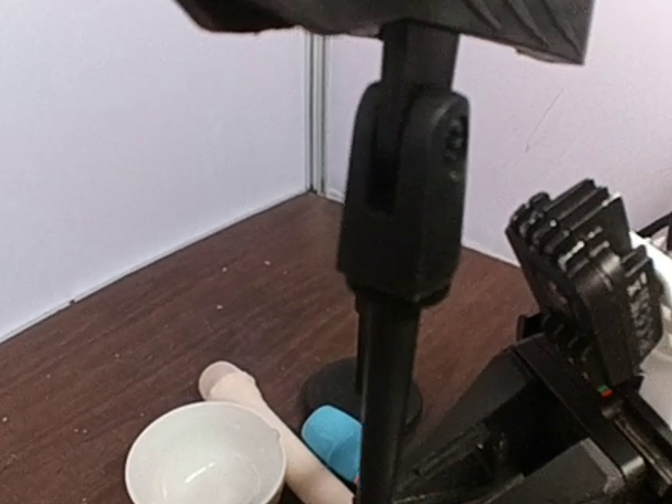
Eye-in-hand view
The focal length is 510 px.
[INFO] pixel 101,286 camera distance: 64.8 centimetres
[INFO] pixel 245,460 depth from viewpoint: 37.2 centimetres
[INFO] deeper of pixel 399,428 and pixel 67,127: pixel 67,127
